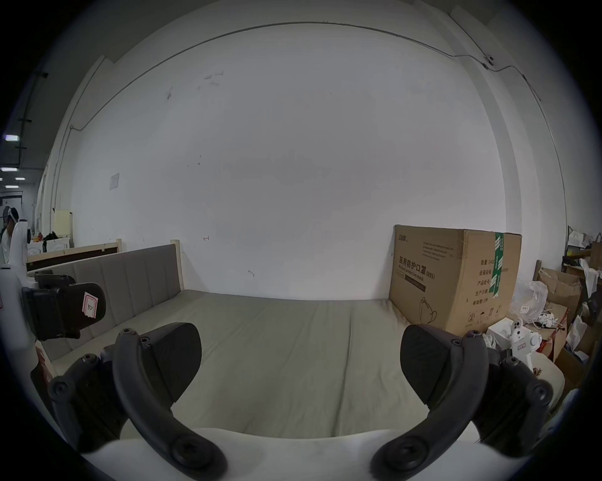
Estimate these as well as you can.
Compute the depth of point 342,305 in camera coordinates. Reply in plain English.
Point 342,305 is at a depth of 1.016 meters.
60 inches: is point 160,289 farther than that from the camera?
nope
